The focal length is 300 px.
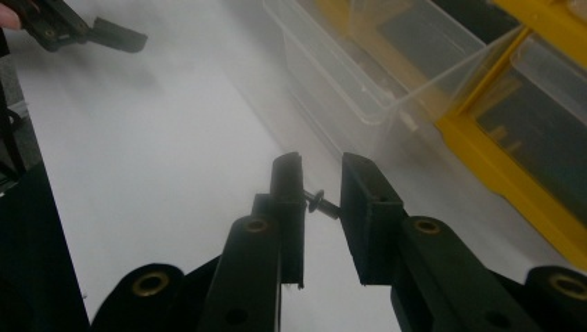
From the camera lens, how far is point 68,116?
27.9cm

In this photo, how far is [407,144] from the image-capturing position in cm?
25.2

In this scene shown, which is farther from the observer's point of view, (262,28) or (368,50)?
(262,28)

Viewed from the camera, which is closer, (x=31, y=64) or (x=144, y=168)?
(x=144, y=168)

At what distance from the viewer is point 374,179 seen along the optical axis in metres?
0.087

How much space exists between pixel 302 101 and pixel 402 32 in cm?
9.8

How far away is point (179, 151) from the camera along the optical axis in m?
0.260

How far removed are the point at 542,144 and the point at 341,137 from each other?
0.446 feet

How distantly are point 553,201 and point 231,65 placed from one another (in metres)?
0.282

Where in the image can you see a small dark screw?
[324,202]

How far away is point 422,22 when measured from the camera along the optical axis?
0.647ft

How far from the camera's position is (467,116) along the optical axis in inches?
9.11

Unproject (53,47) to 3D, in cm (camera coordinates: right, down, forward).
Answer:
(-17.6, -8.8, 21.9)

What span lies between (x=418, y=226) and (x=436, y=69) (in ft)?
0.601

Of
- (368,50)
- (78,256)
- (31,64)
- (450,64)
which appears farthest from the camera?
(31,64)

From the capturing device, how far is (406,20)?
20.9cm

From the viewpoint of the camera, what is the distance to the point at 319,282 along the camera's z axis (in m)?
0.212

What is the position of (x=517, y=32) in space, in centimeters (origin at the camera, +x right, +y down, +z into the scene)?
(12.2, -7.3, 16.2)
